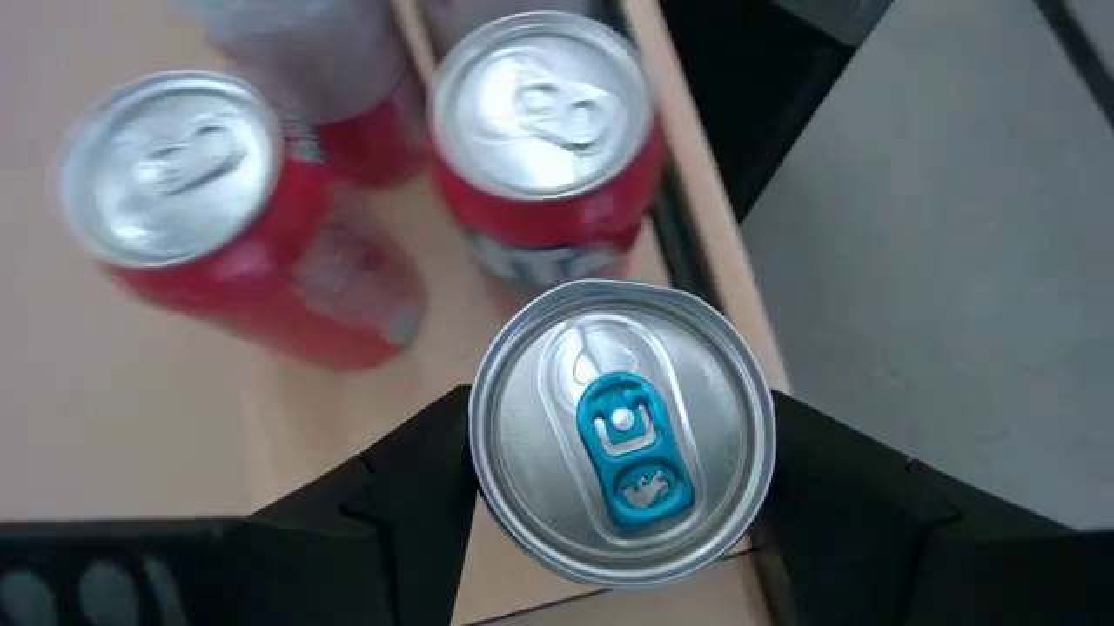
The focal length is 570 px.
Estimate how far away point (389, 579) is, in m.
0.063
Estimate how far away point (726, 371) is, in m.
0.090
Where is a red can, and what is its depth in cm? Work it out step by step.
Pixel: (543, 113)
Endpoints: (433, 176), (659, 123)
Span in the image = sqrt((659 - 433)^2 + (176 - 123)^2) = 232 px
Real span ≈ 5.9 cm
Depth = focal length * real span / span in the image = 570 * 5.9 / 232 = 14.5 cm
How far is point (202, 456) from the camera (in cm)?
24.1
